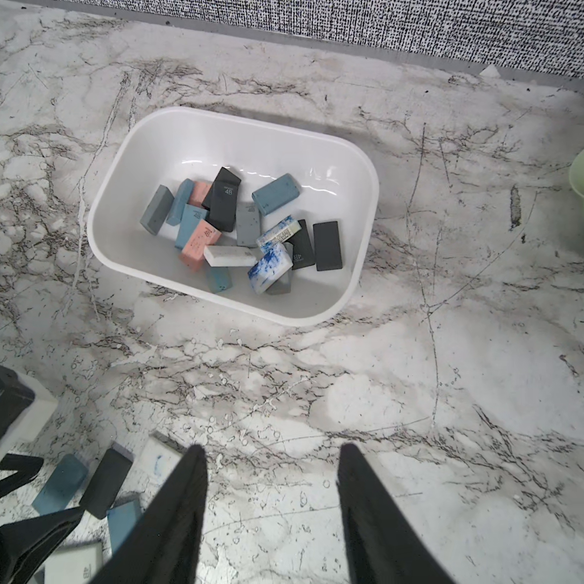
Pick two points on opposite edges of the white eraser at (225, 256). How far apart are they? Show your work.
True size ≈ 4.8 cm
Edge pixels: (204, 256), (254, 256)
Size in pixels = 254 − 204 = 50 px
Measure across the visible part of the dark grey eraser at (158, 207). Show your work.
True size ≈ 4.7 cm
Edge pixels: (147, 230), (168, 189)
Size in pixels = √((168 − 147)² + (230 − 189)²) = 46 px
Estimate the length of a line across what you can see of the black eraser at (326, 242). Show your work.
True size ≈ 4.6 cm
Edge pixels: (324, 222), (329, 269)
Size in pixels = √((329 − 324)² + (269 − 222)²) = 47 px
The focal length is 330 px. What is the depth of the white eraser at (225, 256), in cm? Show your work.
Distance = focal length × true size / size in pixels = 330 × 4.8 / 50 = 31.7 cm
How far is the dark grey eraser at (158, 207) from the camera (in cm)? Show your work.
Distance = focal length × true size / size in pixels = 330 × 4.7 / 46 = 33.7 cm
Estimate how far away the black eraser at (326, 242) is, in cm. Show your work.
Distance = focal length × true size / size in pixels = 330 × 4.6 / 47 = 32.3 cm
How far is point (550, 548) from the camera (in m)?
0.248
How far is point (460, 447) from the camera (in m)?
0.275
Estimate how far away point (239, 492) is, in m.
0.283
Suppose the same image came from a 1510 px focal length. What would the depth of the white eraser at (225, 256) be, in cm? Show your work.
Distance = focal length × true size / size in pixels = 1510 × 4.8 / 50 = 145.0 cm
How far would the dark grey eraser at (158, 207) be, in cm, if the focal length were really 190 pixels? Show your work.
Distance = focal length × true size / size in pixels = 190 × 4.7 / 46 = 19.4 cm
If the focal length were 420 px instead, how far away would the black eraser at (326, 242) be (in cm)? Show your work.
Distance = focal length × true size / size in pixels = 420 × 4.6 / 47 = 41.1 cm
